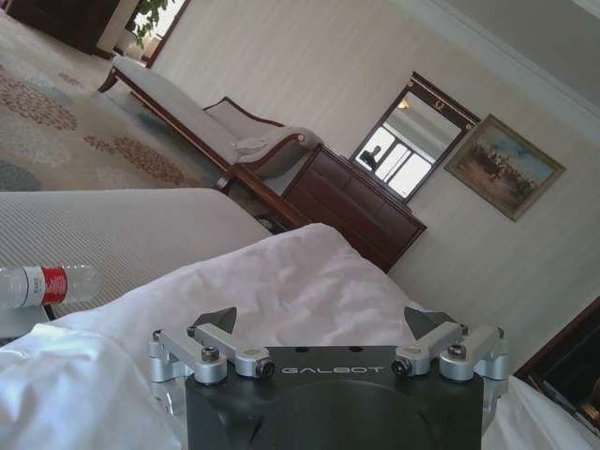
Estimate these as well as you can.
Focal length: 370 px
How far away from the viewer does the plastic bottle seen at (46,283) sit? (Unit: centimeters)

about 57.5 centimeters

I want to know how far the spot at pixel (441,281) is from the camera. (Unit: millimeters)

about 3487 millimeters

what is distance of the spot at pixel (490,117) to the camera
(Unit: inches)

about 127.3 inches

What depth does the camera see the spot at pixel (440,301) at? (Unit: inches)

about 138.1 inches

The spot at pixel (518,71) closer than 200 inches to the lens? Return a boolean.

true

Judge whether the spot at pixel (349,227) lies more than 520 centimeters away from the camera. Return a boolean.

false

